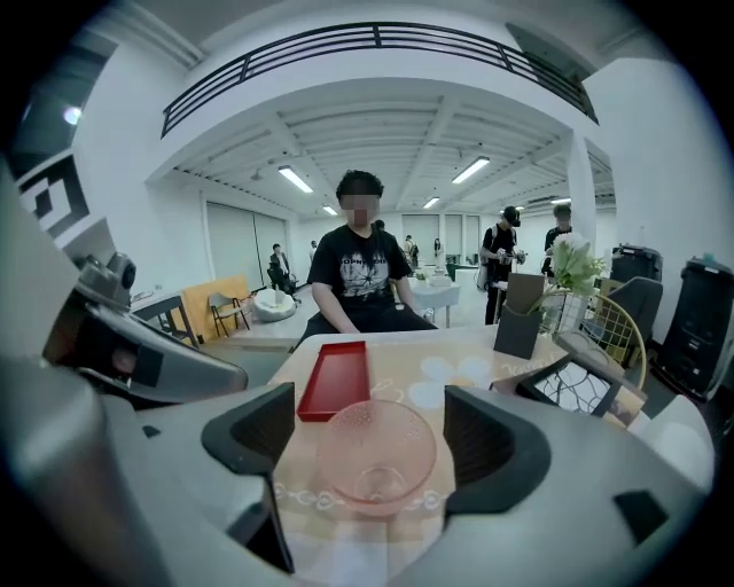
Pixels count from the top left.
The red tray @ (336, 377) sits 0.29m from the camera.
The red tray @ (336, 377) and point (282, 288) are 3.76m apart.
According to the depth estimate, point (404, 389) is 0.25m from the camera.
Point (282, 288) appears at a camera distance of 3.57m.
